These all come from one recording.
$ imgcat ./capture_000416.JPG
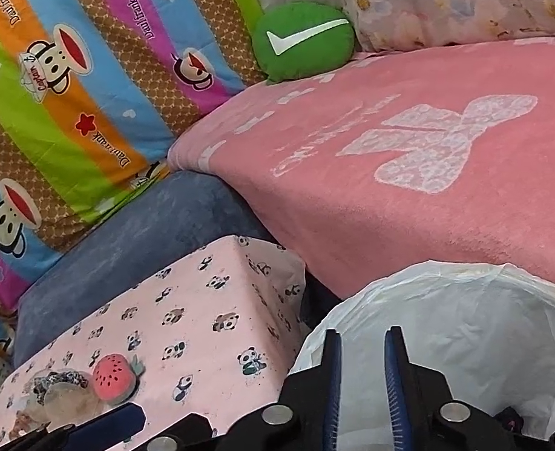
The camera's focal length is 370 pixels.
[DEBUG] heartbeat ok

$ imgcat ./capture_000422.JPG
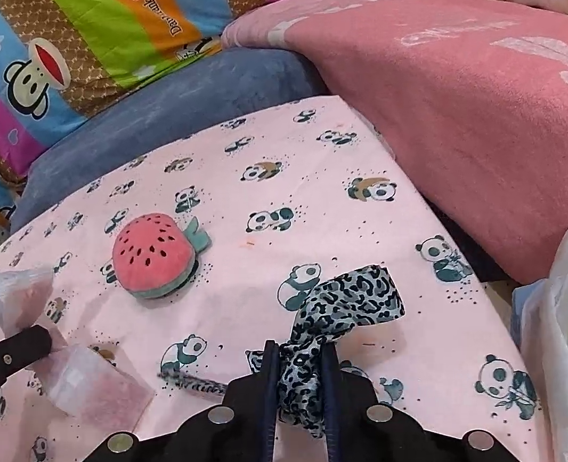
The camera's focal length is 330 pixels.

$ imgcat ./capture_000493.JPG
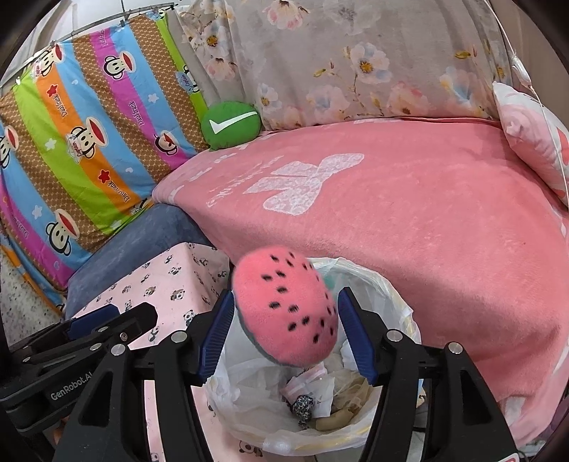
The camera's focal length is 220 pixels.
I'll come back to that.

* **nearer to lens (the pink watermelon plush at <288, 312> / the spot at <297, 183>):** the pink watermelon plush at <288, 312>
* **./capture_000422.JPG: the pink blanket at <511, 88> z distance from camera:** 246 millimeters
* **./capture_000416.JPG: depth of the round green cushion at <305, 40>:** 1168 millimeters
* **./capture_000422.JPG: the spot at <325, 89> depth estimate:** 679 millimeters
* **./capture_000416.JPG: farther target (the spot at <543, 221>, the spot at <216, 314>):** the spot at <216, 314>
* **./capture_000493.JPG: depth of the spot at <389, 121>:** 673 millimeters
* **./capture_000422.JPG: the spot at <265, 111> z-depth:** 401 millimeters
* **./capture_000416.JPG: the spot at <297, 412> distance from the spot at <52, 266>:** 1217 millimeters
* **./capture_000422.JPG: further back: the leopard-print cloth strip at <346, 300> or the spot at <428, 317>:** the spot at <428, 317>
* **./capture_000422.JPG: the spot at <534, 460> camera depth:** 83 millimeters
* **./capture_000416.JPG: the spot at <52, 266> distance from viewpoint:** 1048 millimeters
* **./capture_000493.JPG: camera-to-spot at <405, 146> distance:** 468 millimeters
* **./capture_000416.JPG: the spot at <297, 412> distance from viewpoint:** 82 millimeters
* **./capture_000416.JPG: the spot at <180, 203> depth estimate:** 901 millimeters
